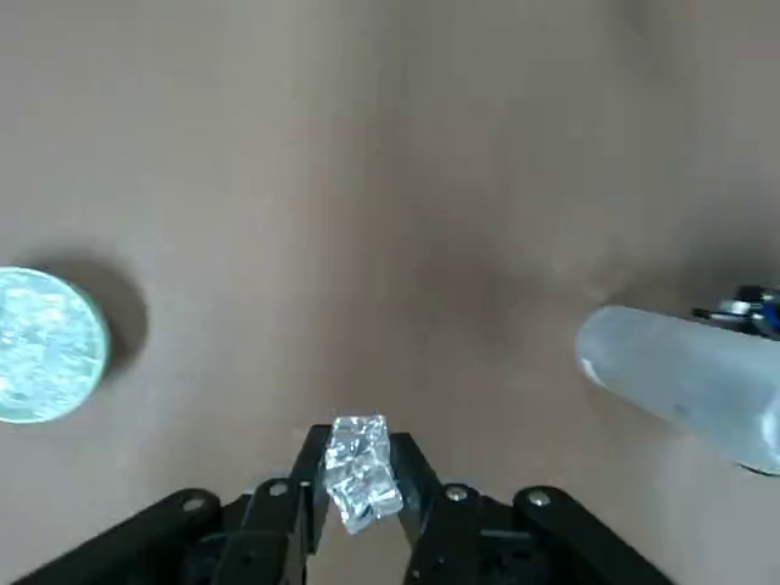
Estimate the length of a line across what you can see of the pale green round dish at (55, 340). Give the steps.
Actual size ~ 12.3 cm
Edges: (54, 277), (54, 418)
Size in the image = 418 - 277 = 141 px
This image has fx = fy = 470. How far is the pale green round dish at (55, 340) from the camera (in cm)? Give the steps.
Distance = focal length * actual size / size in the image = 470 * 12.3 / 141 = 41.0 cm
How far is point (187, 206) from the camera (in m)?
0.449
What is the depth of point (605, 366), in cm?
44.8
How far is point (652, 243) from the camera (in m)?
0.507
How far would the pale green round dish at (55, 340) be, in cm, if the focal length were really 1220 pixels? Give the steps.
Distance = focal length * actual size / size in the image = 1220 * 12.3 / 141 = 106.4 cm
